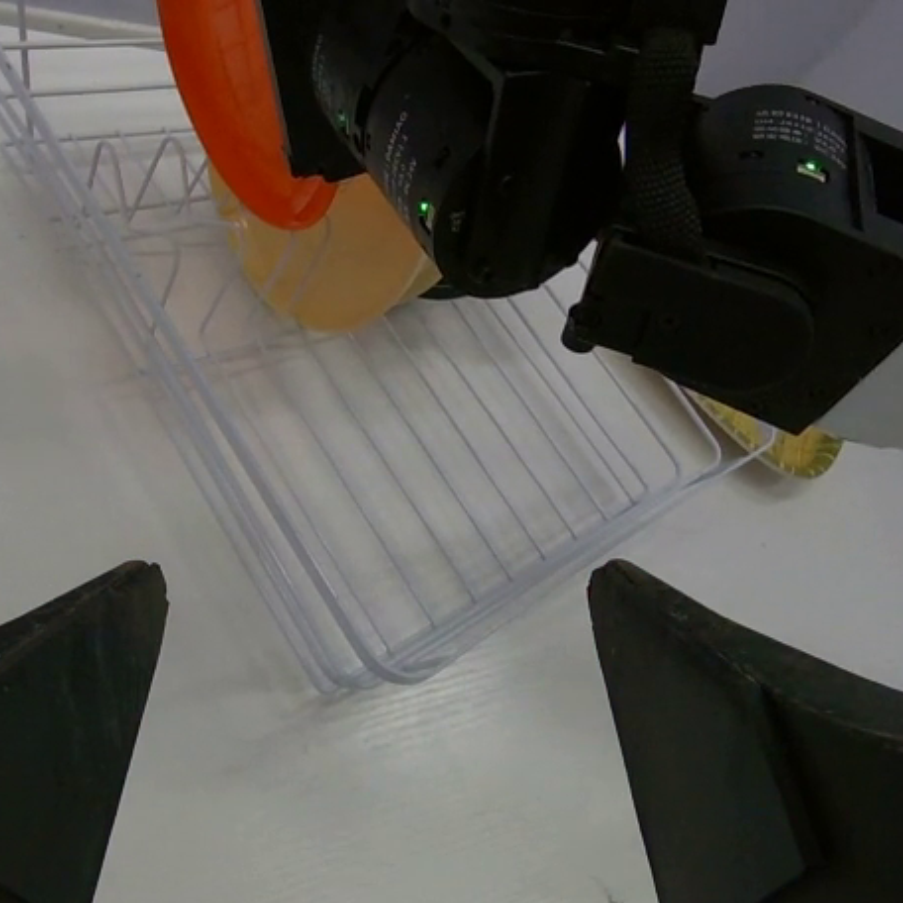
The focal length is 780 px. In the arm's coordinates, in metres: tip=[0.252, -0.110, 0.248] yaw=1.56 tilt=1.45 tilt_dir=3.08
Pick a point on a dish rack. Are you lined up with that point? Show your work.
Dish rack: pixel (408, 474)
Where the gripper would land if lowered straight down: (187, 788)
Gap right in the picture ≈ 0.106 m
Gap up in the picture ≈ 0.189 m
Picture right, in the arm's axes = (cos(yaw), sin(yaw)) = (cos(1.56), sin(1.56)) = (0.011, 1.000)
Picture up, in the arm's axes = (-sin(yaw), cos(yaw)) = (-1.000, 0.011)
Move = gap right × picture right + gap up × picture up = 0.106 × (0.011, 1.000) + 0.189 × (-1.000, 0.011) = (-0.188, 0.108) m
Goal = tip + move = (0.252, -0.110) + (-0.188, 0.108) = (0.064, -0.002) m
Length of the move = √((-0.188)² + 0.108²) = 0.217 m
Lined up (within 0.02 m)? 0.217 ≥ 0.02, so no
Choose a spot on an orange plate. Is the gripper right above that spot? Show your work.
Orange plate: pixel (214, 38)
Where the gripper would land if lowered straight down: (187, 788)
Gap right in the picture ≈ -0.056 m (as if seen from straight overhead; perspective puts the point's pixel right of the landing spot)
Gap up in the picture ≈ 0.328 m
Picture right, in the arm's axes = (cos(yaw), sin(yaw)) = (cos(1.56), sin(1.56)) = (0.011, 1.000)
Picture up, in the arm's axes = (-sin(yaw), cos(yaw)) = (-1.000, 0.011)
Move = gap right × picture right + gap up × picture up = -0.056 × (0.011, 1.000) + 0.328 × (-1.000, 0.011) = (-0.329, -0.052) m
Goal = tip + move = (0.252, -0.110) + (-0.329, -0.052) = (-0.077, -0.162) m
Length of the move = √((-0.329)² + (-0.052)²) = 0.333 m
Lined up (within 0.02 m)? 0.333 ≥ 0.02, so no
